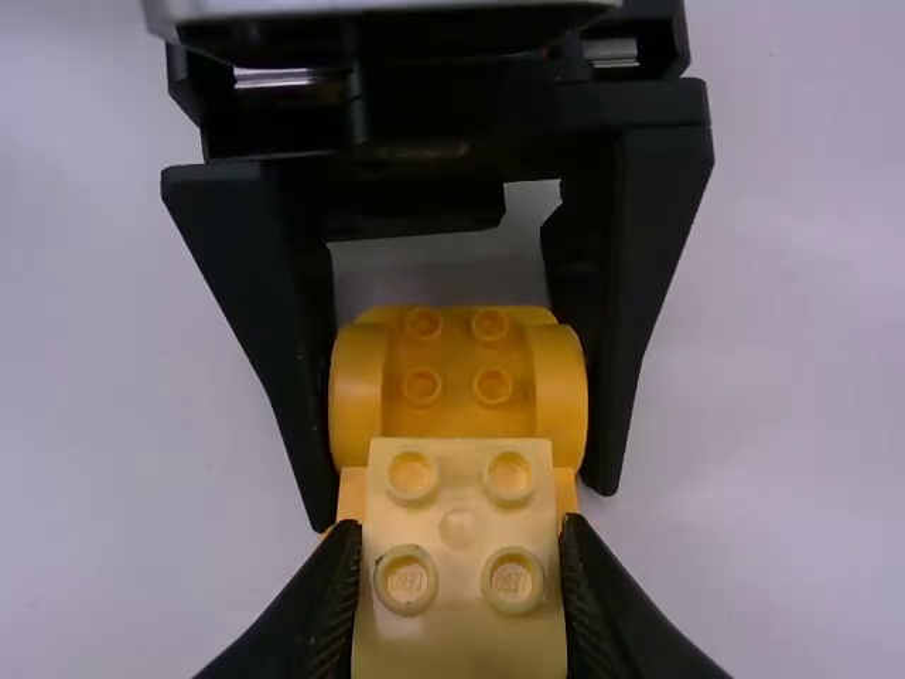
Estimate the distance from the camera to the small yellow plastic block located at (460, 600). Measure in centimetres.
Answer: 8.4 cm.
